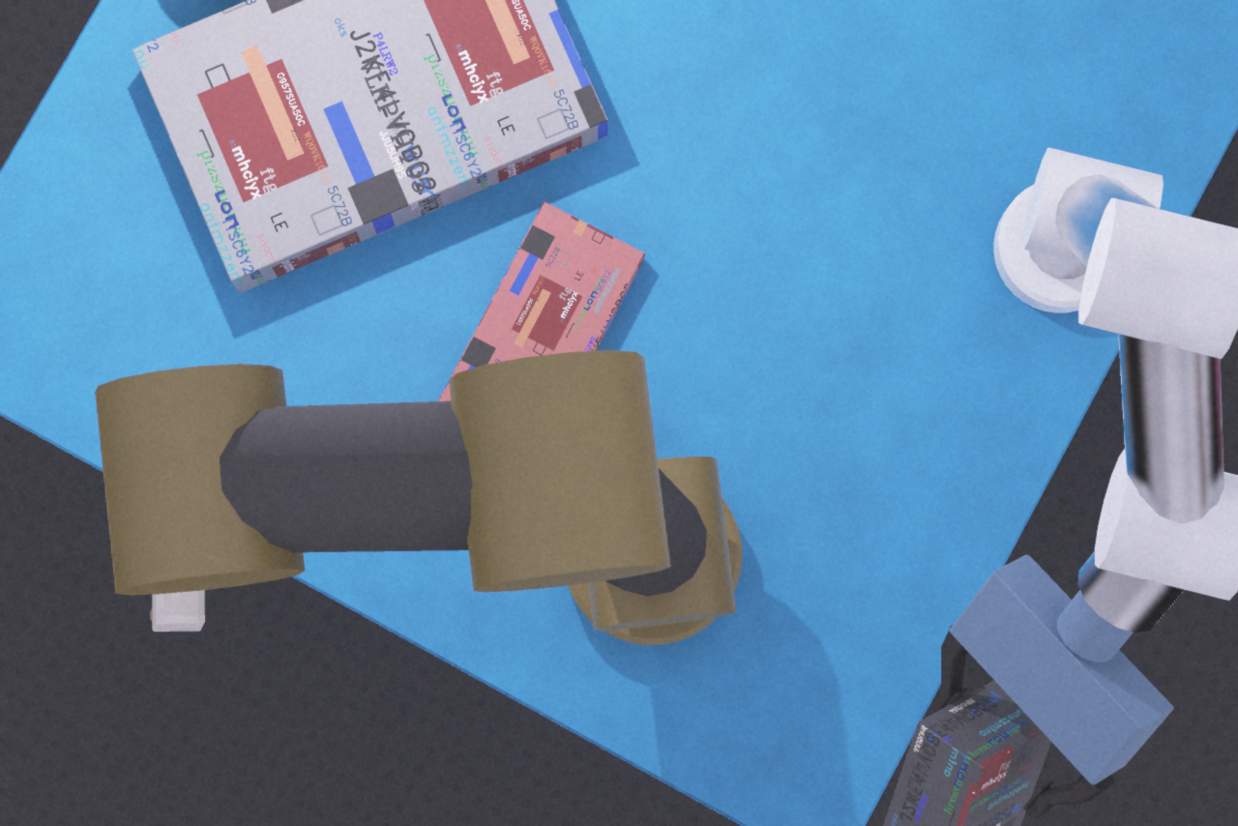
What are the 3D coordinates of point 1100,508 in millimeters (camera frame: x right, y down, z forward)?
(478, 95, 2962)

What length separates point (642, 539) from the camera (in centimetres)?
151.3

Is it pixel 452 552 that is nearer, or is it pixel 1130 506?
pixel 1130 506

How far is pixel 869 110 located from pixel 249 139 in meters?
0.476

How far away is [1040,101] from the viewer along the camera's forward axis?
2303mm

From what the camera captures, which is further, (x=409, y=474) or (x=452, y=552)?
(x=452, y=552)

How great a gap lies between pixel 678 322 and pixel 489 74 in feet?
0.776

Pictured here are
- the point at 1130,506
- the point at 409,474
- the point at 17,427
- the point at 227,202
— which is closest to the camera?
the point at 409,474

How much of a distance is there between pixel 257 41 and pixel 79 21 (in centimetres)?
82.2

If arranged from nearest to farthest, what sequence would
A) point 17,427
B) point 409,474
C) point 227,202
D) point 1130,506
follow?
1. point 409,474
2. point 1130,506
3. point 227,202
4. point 17,427

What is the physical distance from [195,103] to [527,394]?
2.658 ft

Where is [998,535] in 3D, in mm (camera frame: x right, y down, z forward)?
(288, 93, 2262)

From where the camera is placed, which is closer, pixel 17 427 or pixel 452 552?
pixel 452 552

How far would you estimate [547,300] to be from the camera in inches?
88.72

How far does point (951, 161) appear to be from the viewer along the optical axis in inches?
90.40

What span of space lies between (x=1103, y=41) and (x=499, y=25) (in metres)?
0.469

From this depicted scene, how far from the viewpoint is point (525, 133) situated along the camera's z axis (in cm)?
223.5

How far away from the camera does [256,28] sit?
88.27 inches

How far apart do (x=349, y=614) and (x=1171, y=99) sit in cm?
103.8

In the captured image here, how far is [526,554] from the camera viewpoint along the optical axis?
4.918ft

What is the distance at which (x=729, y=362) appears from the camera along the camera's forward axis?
2.275m

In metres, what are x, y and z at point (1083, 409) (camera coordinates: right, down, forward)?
(0.354, -0.003, 2.274)

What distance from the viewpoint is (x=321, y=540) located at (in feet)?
5.157
